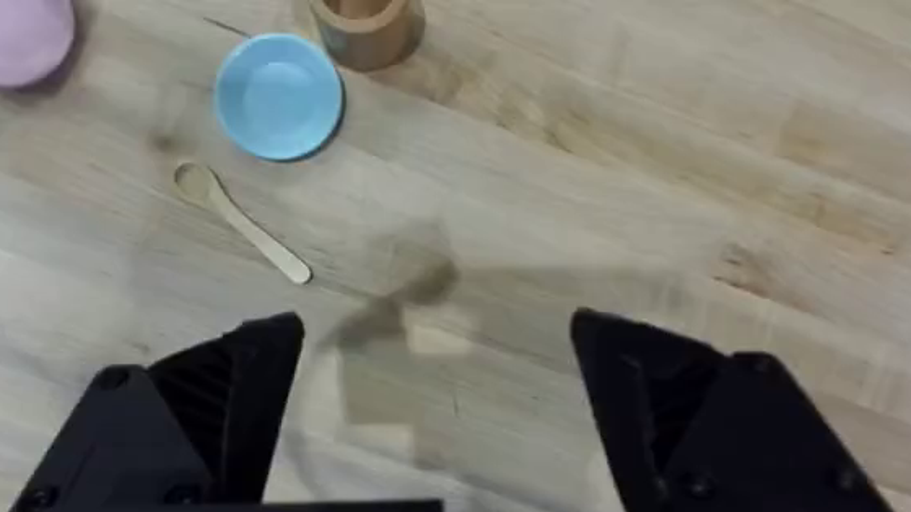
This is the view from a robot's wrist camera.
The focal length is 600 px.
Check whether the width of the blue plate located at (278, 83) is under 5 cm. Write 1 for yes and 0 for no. 0
